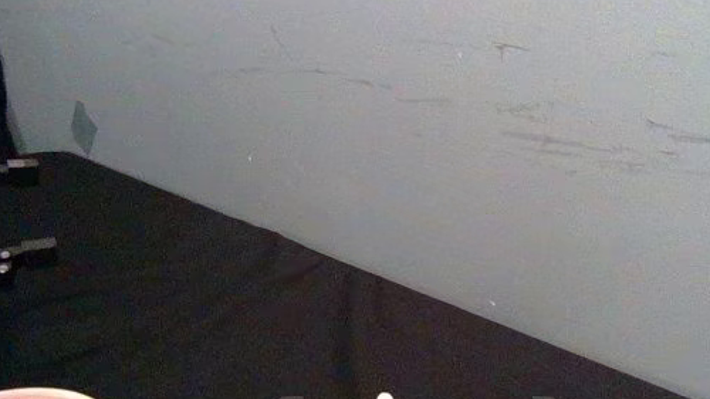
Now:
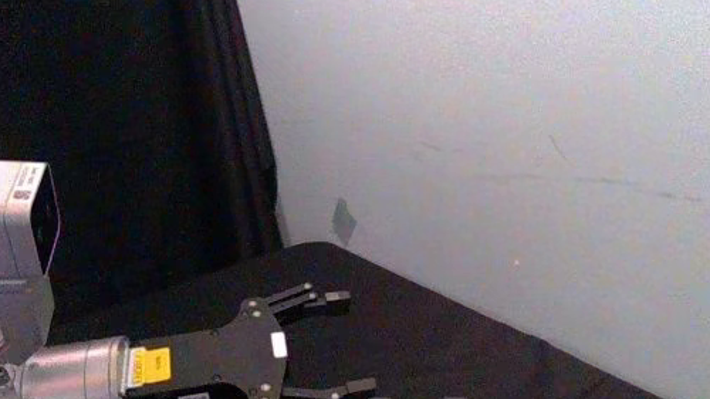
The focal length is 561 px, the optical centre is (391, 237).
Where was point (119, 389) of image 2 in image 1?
out of view
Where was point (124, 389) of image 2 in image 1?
out of view
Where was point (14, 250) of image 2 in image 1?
out of view
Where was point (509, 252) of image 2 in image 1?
[242, 148]
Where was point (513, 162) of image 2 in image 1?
[241, 55]
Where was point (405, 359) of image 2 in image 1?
[132, 253]
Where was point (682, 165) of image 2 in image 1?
[374, 54]
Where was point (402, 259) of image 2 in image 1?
[145, 164]
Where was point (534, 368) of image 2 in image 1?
[260, 255]
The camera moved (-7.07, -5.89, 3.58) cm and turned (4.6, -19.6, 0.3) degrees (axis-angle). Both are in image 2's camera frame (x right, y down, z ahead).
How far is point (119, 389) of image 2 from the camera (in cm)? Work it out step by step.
In image 1: out of view, so can't triangulate
Estimated depth ≈ 32.4 cm
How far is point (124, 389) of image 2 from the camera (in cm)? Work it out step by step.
In image 1: out of view, so can't triangulate
Estimated depth ≈ 32.5 cm
